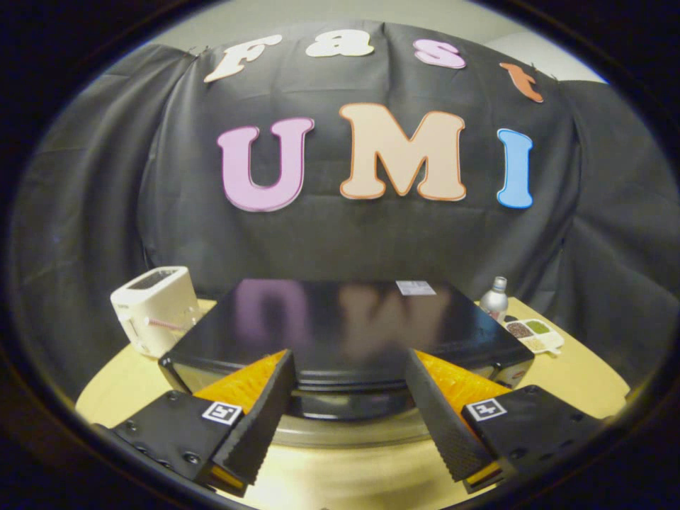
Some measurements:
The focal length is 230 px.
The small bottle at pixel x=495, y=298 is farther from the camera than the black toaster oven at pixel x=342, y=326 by 15 centimetres.
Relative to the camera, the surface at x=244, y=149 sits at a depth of 56 centimetres.
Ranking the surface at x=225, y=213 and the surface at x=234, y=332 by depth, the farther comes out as the surface at x=225, y=213.
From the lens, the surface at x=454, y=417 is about 6 centimetres away.
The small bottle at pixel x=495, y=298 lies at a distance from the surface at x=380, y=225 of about 36 centimetres.
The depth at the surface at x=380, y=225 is 61 centimetres.
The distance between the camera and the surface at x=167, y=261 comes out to 67 centimetres.
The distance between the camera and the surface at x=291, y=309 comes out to 24 centimetres.
